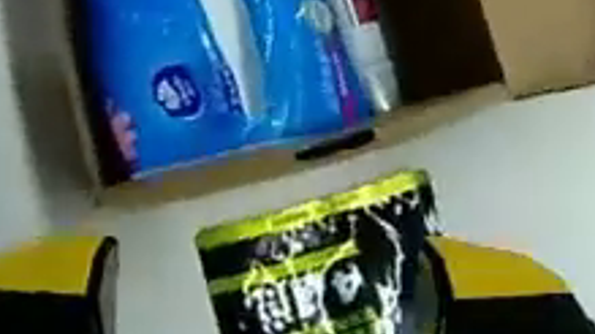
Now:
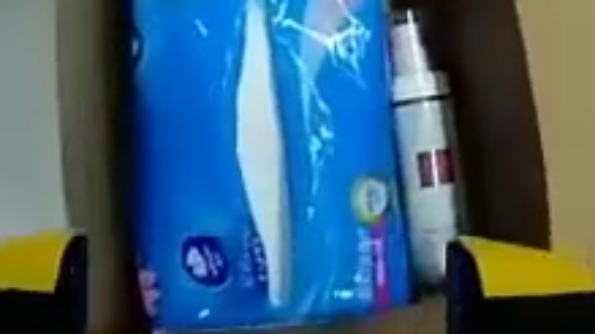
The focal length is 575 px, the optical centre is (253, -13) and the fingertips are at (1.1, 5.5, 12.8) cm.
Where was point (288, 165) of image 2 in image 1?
out of view
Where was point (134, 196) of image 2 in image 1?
[95, 45]
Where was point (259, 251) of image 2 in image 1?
[229, 76]
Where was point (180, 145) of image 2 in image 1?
out of view
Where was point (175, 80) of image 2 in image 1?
out of view
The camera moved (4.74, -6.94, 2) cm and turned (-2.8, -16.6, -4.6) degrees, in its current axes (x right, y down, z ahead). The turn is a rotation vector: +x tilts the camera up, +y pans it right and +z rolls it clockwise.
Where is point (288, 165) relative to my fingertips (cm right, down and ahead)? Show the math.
Same point in image 1: out of view, so can't triangulate
Estimated depth ≈ 19.6 cm
Right of the camera ≈ 1.2 cm
Down from the camera ≈ 6.3 cm
Offset = (right, down, depth) - fingertips = (1.2, 6.3, 19.6) - (1.1, 5.5, 12.8) = (0.1, 0.8, 6.8) cm
Between the fingers? no
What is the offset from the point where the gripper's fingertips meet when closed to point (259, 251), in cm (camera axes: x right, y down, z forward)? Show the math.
Same point in image 1: (229, 76)
Lens distortion: too large to triangulate
Estimated depth ≈ 18.8 cm
Right of the camera ≈ 0.2 cm
Down from the camera ≈ 9.3 cm
Offset = (right, down, depth) - fingertips = (0.2, 9.3, 18.8) - (1.1, 5.5, 12.8) = (-0.9, 3.8, 6.0) cm
Between the fingers? no
